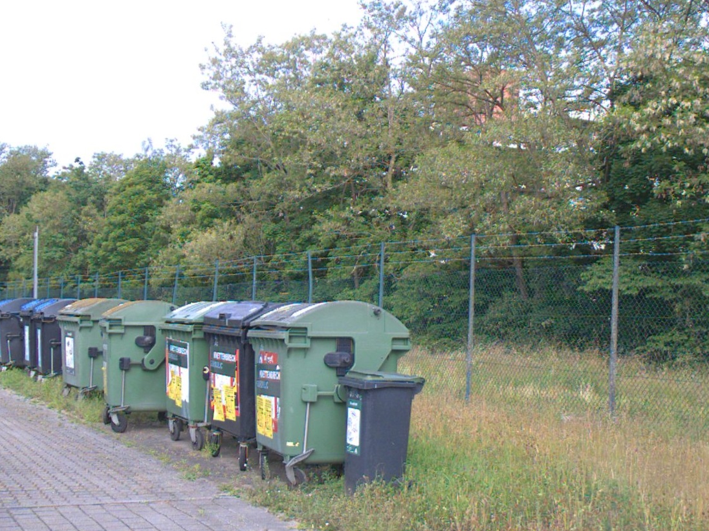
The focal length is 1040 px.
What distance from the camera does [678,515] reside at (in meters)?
6.38

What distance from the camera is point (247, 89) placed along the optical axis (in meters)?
52.8

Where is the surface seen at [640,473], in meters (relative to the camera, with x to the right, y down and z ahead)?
(2.13, 1.48, 7.81)

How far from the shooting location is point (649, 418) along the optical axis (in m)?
13.7

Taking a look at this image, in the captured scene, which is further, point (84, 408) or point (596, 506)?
point (84, 408)

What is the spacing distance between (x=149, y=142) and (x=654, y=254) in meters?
53.1

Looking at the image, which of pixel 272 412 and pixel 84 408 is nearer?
pixel 272 412

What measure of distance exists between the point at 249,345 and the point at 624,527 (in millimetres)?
4157

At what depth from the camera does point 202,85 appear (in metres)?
52.1

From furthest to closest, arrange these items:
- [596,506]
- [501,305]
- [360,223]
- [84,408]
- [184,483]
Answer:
[360,223] → [501,305] → [84,408] → [184,483] → [596,506]

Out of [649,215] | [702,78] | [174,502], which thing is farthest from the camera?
[649,215]

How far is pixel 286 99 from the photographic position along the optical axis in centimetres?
5119

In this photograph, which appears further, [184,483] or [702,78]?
[702,78]

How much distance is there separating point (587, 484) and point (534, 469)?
2.14 m

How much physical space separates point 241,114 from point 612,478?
47.3m

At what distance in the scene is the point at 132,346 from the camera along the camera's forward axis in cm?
1169

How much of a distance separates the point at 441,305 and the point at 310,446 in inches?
1287

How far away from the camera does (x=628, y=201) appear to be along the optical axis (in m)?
29.8

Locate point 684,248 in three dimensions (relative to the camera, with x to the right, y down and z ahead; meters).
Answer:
(9.87, -0.48, 31.53)

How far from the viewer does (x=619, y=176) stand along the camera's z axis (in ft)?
98.4

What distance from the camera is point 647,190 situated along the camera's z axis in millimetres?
30166

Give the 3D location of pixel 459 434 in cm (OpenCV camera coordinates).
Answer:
(112, 171, 1109)

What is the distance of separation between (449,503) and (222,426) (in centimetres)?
382
